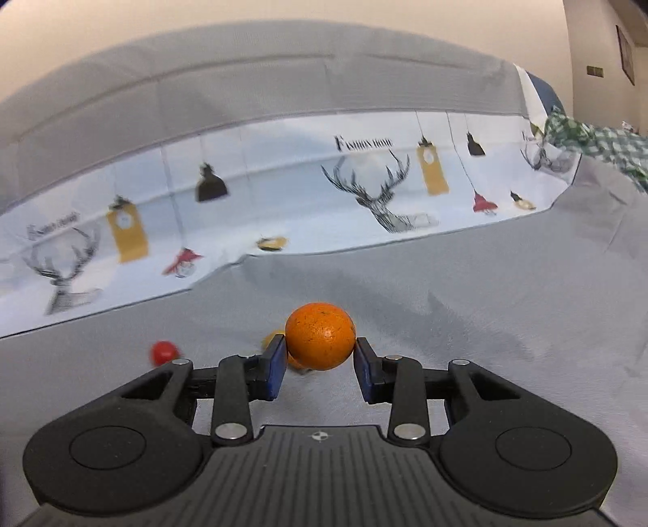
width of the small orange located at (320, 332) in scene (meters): 0.031
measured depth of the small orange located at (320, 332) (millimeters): 128
